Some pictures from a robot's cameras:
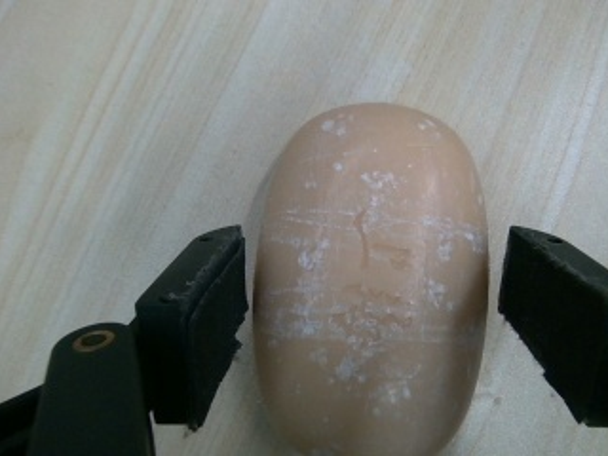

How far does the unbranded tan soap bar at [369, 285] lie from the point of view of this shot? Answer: 3.1 inches
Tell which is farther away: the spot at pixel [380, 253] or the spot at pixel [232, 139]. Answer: the spot at pixel [232, 139]
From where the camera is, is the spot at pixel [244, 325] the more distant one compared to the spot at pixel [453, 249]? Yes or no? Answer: yes
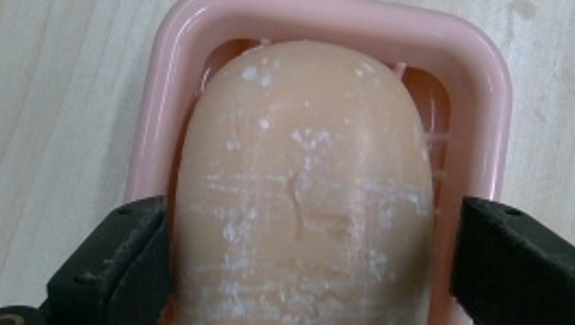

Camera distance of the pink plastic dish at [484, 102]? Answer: 4.6 inches
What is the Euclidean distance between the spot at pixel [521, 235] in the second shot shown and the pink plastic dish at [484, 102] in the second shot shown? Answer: 1.8 inches
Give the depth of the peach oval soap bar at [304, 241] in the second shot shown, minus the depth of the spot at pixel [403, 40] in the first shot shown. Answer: -1.8 inches
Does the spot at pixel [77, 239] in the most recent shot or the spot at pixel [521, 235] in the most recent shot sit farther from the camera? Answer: the spot at pixel [77, 239] in the most recent shot
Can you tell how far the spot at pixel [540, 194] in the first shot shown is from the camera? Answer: 4.7 inches
